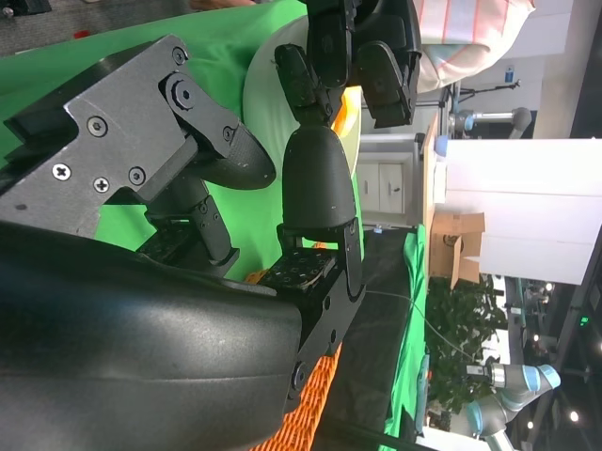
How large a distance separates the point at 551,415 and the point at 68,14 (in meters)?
6.21

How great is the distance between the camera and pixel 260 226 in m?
0.44

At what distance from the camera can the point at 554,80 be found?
398.9 cm

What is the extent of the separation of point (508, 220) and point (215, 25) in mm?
2614

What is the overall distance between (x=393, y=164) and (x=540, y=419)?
4.67 m

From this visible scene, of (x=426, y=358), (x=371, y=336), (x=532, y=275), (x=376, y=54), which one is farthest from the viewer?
(x=532, y=275)

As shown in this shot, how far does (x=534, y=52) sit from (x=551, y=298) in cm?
316.3

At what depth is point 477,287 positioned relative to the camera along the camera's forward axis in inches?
177.59

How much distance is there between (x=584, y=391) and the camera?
4.62 metres

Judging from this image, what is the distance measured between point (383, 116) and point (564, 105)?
4.93 metres

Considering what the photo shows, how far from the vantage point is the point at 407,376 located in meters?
1.20

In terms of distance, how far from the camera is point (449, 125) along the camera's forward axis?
2579 millimetres

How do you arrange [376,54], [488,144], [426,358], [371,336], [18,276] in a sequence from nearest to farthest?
[18,276] → [376,54] → [371,336] → [426,358] → [488,144]

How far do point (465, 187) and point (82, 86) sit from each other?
265.2cm

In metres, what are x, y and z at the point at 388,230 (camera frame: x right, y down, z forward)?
(0.316, 0.025, 1.413)

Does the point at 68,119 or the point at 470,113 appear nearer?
the point at 68,119

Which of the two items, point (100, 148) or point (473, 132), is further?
point (473, 132)

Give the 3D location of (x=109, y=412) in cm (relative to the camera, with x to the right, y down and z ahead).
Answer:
(-2.7, 2.6, 5.0)

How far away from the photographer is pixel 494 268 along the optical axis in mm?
2739

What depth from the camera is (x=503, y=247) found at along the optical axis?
2618 millimetres

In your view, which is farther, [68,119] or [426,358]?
[426,358]

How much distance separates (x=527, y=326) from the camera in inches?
198.79

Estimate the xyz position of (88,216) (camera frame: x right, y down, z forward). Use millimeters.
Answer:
(-39, -1, 64)
